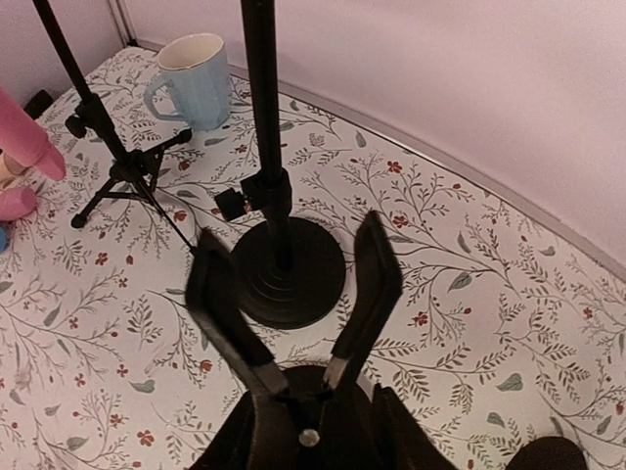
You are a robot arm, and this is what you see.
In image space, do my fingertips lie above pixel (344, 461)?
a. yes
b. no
a
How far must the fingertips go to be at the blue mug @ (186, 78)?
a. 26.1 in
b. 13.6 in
b
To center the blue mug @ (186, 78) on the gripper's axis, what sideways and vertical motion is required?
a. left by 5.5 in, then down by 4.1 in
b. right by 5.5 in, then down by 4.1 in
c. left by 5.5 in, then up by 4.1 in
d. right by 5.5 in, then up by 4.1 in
c
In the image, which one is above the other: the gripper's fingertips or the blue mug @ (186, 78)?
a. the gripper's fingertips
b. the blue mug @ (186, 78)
b
